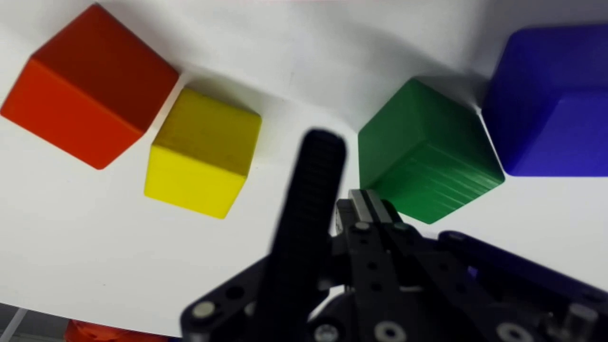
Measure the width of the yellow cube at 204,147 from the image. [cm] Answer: 4.9 cm, roughly.
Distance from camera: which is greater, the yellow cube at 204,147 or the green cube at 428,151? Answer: The yellow cube is more distant.
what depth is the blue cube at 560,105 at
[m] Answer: The camera is 0.117 m from the blue cube at 560,105.
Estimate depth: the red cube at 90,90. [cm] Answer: The depth is 14.2 cm.
